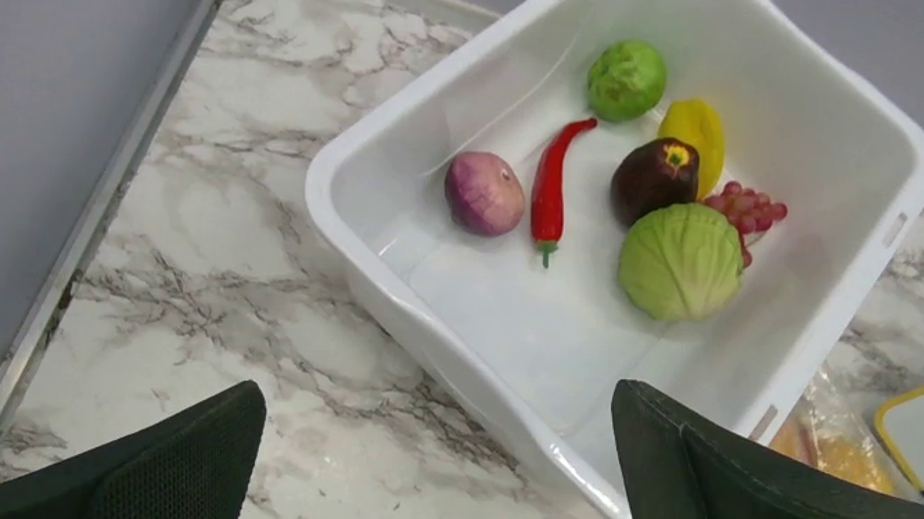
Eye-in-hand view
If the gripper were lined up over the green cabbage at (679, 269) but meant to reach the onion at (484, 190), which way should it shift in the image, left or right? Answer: left
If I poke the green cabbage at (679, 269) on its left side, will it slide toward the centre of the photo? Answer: no
